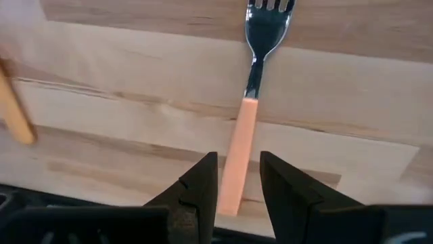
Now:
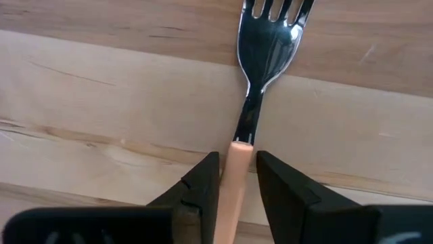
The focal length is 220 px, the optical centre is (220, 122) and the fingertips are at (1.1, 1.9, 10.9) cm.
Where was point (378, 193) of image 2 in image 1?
[365, 138]
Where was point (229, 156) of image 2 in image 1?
[243, 108]
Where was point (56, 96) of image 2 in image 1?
[125, 69]
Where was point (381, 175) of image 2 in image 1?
[366, 123]
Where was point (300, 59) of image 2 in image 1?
[292, 34]
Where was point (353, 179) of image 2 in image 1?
[344, 127]
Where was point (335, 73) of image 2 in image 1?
[320, 44]
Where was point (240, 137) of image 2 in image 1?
[249, 94]
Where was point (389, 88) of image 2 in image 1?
[363, 53]
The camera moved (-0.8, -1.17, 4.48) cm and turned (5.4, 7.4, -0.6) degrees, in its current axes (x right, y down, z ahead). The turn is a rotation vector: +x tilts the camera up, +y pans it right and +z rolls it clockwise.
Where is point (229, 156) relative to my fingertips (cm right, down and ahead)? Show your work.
Match in image 1: (243, 108)
Lens distortion: small
Without the rotation = (243, 108) rotated by (-5.4, -7.4, 0.6) degrees = (215, 129)
Parallax in y = 129 - 156 = -27 px
Pixels from centre = 129 - 122 = 7 px
Depth = (focal length · move down - pixels from centre · move ahead) / parallax = (220 · (-1.17) - 7 · 4.48) / (-27) = (-257.4 - 31.36) / (-27) = -288.76 / (-27) = 10.7 cm
Right of the camera = (x - centre x) · depth / focal length = (229 - 220) · 10.7 / 220 = 0.4 cm
Down from the camera = (y - centre y) · depth / focal length = (156 - 122) · 10.7 / 220 = 1.7 cm
From the fingertips = (right, down, depth) - fingertips = (0.4, 1.7, 10.7) - (1.1, 1.9, 10.9) = (-0.7, -0.2, -0.2) cm
If I closed now, would that point be between the fingertips? yes
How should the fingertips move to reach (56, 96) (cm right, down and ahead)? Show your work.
Match in image 1: (125, 69)
Lens distortion: small
Without the rotation = (125, 69) rotated by (-5.4, -7.4, 0.6) degrees = (92, 87)
Parallax in x = 92 - 56 = 36 px
Pixels from centre = 92 - 220 = -128 px
Depth = (focal length · move right - pixels from centre · move ahead) / parallax = (220 · (-0.8) - (-128) · 4.48) / 36 = (-176 - (-573.44)) / 36 = 397.44 / 36 = 11.0 cm
Right of the camera = (x - centre x) · depth / focal length = (56 - 220) · 11.0 / 220 = -8.2 cm
Down from the camera = (y - centre y) · depth / focal length = (96 - 122) · 11.0 / 220 = -1.3 cm
From the fingertips = (right, down, depth) - fingertips = (-8.2, -1.3, 11.0) - (1.1, 1.9, 10.9) = (-9.3, -3.2, 0.1) cm
If I closed now, would that point be between the fingertips? no
